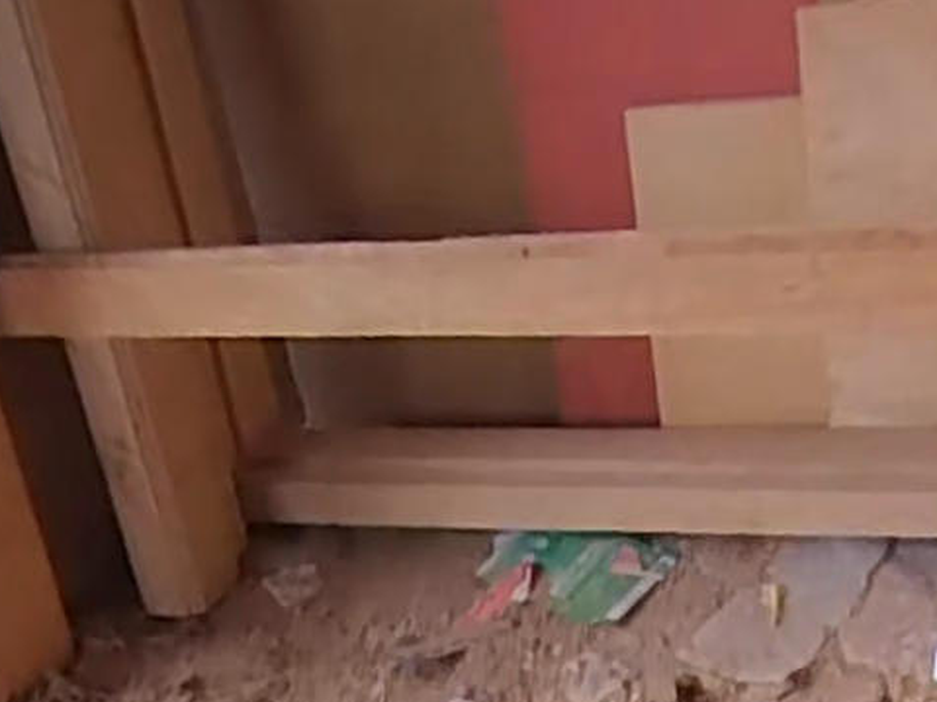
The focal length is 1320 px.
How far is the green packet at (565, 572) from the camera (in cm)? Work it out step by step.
Endpoints: (477, 570), (667, 577)
True size ~ 16.1 cm
Size in pixels = sqrt((667 - 477)**2 + (577 - 570)**2) = 190 px
Distance = focal length * true size / size in pixels = 1320 * 16.1 / 190 = 111.9 cm
